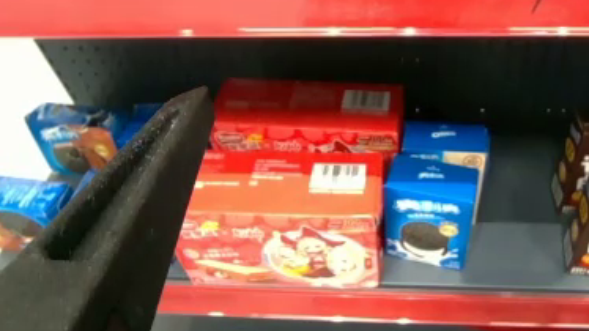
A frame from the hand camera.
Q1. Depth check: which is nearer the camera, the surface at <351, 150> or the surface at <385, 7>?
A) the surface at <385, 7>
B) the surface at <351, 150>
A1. A

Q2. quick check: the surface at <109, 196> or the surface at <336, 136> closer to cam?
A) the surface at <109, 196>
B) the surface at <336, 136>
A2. A

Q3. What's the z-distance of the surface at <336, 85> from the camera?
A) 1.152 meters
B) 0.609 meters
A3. B

